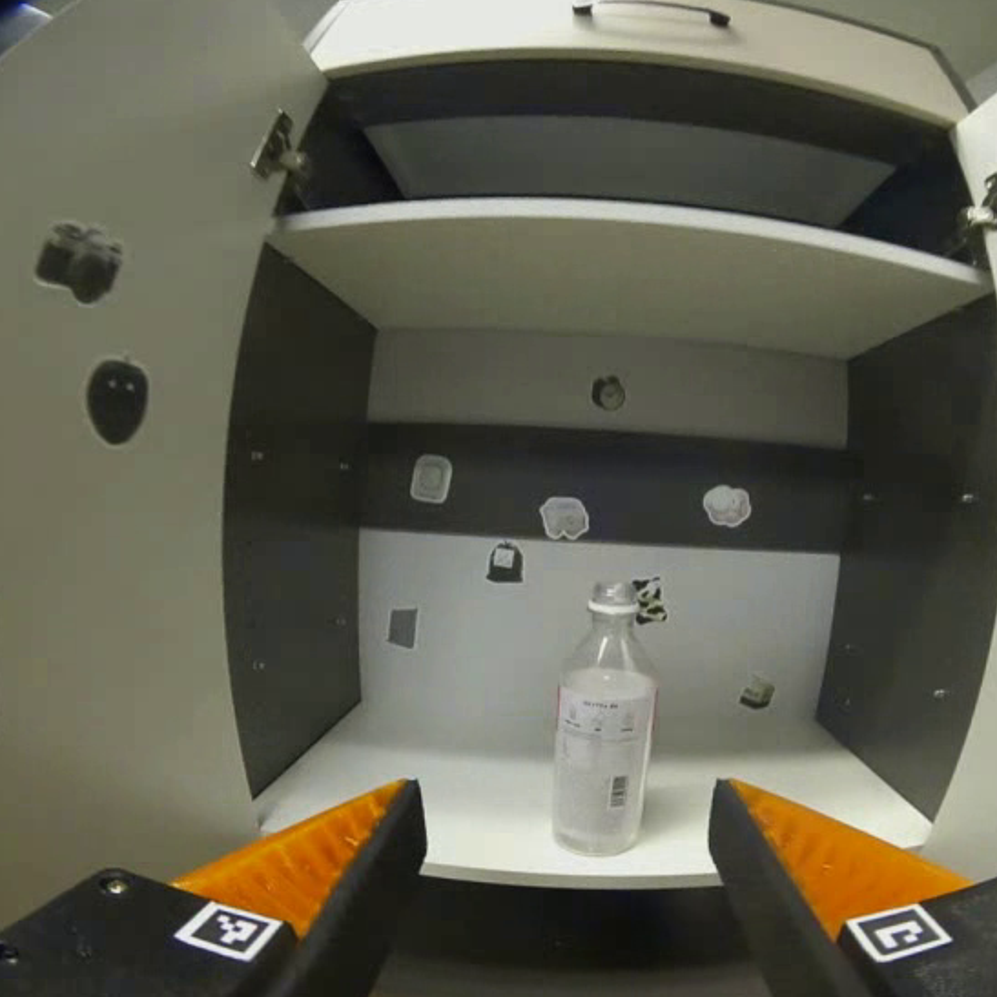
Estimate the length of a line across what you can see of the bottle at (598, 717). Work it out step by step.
Physical size ≈ 5.3 cm
Edges: (558, 714), (652, 723)
Apparent size = √((652 − 558)² + (723 − 714)²) = 94 px
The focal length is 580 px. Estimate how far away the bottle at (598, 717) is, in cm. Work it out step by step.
Distance from the camera = focal length × physical size / apparent size = 580 × 5.3 / 94 = 32.7 cm
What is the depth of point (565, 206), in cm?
29.1
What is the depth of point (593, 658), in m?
0.315
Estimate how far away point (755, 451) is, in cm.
52.9
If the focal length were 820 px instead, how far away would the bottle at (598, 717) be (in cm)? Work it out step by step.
Distance from the camera = focal length × physical size / apparent size = 820 × 5.3 / 94 = 46.2 cm
